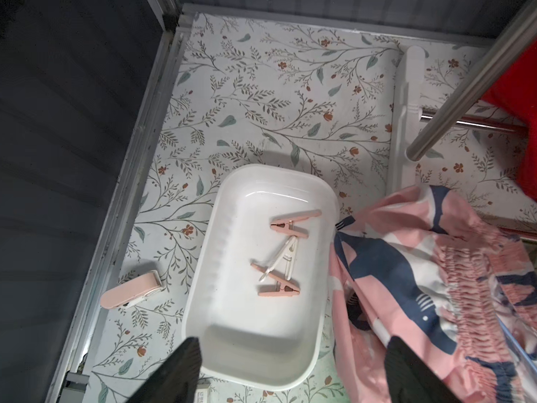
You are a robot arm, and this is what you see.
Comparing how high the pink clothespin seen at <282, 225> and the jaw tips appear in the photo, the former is higher.
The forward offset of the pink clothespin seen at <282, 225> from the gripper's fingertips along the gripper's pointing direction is 256 mm.
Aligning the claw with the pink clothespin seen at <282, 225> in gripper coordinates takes 12 mm to the left and 96 mm down.
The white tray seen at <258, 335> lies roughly 267 mm from the fingertips.
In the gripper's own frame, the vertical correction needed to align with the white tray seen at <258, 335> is 206 mm down.
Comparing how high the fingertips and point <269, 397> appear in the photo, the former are higher.
